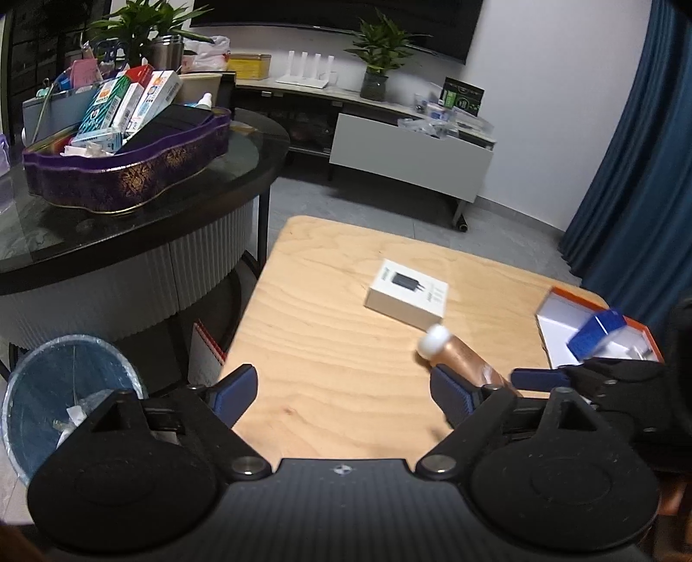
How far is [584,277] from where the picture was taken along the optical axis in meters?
1.29

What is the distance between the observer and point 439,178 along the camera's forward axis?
116.0 cm

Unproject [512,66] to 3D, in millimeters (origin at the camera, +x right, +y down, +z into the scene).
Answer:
(816, -1113, 1115)

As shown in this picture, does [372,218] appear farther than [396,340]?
Yes

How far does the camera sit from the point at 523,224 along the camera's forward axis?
1670mm

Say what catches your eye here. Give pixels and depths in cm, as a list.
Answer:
- bottle (464, 361): 25.4 cm

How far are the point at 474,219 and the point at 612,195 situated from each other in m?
0.78

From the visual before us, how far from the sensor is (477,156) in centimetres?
106.7

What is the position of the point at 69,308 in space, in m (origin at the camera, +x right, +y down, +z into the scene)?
(-0.331, 0.016, 0.281)

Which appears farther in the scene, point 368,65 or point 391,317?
point 368,65

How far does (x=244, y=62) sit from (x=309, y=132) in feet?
1.61

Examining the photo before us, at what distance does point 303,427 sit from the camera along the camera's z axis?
0.708 ft

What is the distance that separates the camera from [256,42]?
1210mm

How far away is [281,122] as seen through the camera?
123.5 cm

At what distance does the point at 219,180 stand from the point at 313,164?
4.429ft

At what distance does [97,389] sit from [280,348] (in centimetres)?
32.5

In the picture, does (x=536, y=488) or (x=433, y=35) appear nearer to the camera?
(x=536, y=488)

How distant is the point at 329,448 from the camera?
0.680 ft
